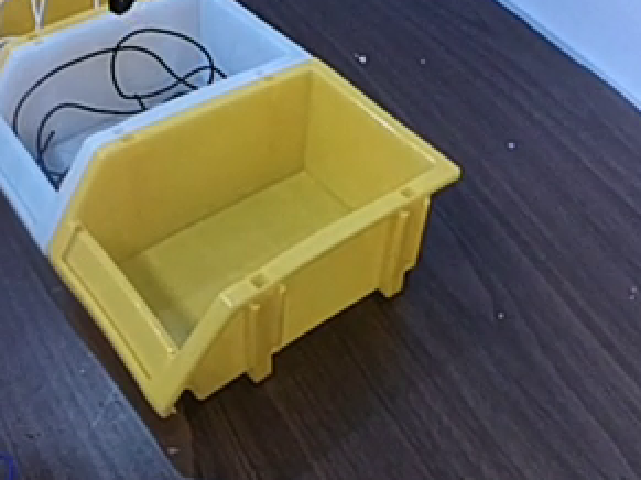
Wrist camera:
need width of the bare yellow bin @ (221, 230)
1. 0.181 m
2. 0.423 m
3. 0.119 m
4. 0.277 m

1

